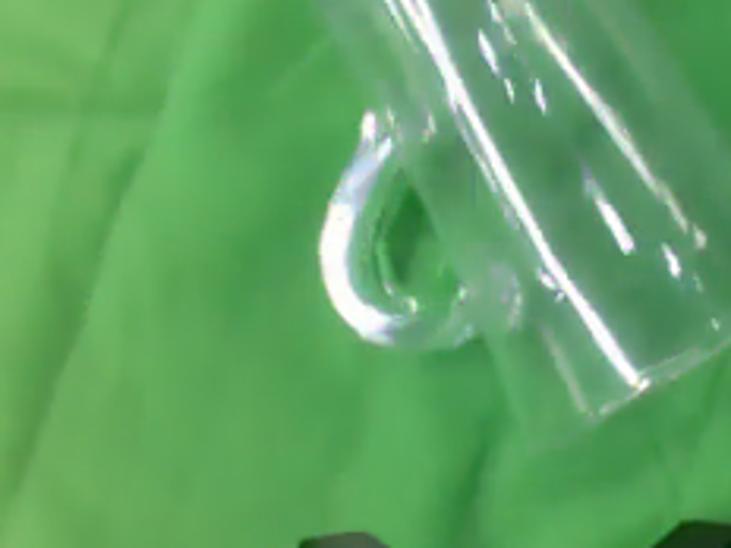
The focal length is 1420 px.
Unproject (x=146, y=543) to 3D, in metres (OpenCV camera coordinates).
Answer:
(-0.062, 0.077, 0.432)

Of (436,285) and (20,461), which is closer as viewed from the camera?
(436,285)

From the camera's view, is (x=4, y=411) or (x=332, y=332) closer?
(x=332, y=332)

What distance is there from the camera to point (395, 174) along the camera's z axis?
0.404 metres

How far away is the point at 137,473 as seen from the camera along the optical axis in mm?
432

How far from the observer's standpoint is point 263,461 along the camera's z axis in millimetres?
422

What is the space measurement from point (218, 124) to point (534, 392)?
0.394ft

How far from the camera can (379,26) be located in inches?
14.13

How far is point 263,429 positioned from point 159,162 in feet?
0.271

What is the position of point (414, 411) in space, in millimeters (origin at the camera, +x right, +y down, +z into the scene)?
(14, 39, 410)

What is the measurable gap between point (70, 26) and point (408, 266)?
121 millimetres

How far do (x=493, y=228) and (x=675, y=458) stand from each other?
0.087 meters

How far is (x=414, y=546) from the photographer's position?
16.23 inches

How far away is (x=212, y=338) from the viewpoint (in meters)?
0.422

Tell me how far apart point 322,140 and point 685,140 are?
10.5 cm

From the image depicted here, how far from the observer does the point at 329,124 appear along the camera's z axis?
40.9 centimetres

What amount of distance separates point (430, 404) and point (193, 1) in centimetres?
13.4

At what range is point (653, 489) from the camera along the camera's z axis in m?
0.394

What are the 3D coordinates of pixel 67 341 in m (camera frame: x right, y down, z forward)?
(-0.086, 0.019, 0.433)

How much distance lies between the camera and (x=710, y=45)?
38.1cm
